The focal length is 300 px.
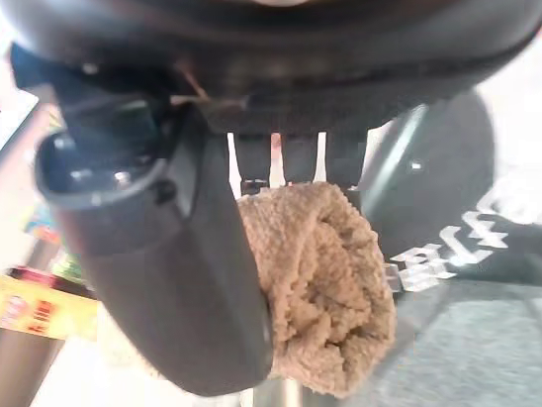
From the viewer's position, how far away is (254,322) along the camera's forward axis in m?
0.08

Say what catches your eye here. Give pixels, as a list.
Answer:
- cloth (325, 285)

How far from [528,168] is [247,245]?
19.1 cm

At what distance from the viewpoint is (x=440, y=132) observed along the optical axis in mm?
190

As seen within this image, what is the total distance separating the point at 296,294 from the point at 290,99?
0.197 feet

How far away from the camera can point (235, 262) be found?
7.4 cm

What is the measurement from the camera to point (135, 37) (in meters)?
0.05

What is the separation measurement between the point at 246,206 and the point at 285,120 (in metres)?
0.04

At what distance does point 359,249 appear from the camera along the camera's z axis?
0.10m

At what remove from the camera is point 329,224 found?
0.10m

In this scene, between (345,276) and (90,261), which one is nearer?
(90,261)

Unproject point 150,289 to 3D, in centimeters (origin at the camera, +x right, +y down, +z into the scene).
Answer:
(-2.6, 1.9, 6.4)

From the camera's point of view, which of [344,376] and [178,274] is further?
[344,376]

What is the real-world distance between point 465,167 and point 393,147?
4.4 centimetres

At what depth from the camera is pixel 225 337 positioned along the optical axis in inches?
3.12

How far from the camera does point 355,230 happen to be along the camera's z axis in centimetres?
10.4

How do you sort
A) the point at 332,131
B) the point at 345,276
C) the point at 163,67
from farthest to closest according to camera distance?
the point at 345,276, the point at 332,131, the point at 163,67

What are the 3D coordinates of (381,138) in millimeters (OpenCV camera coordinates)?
(78, -46, 214)
